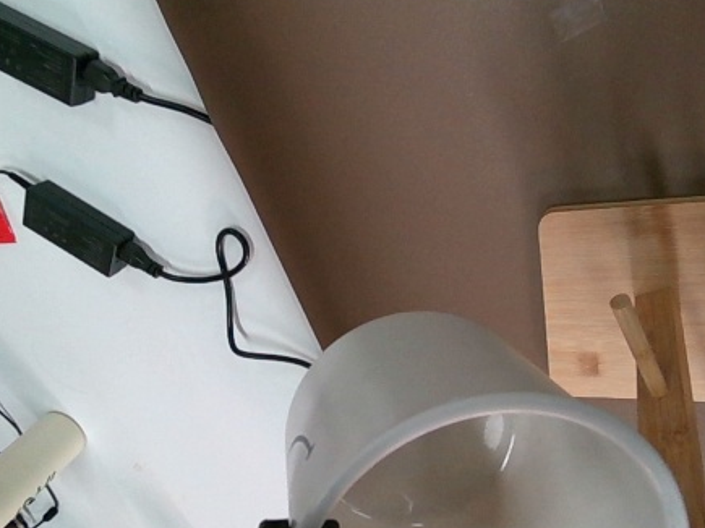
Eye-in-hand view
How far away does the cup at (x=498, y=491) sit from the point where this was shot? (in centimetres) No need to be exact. 21
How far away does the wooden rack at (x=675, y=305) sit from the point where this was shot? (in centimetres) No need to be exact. 43
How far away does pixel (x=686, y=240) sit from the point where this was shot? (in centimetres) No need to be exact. 43
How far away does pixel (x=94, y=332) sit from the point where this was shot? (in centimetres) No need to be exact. 70
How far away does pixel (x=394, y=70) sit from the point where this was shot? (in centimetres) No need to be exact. 46
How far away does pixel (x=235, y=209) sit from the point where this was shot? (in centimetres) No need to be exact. 56
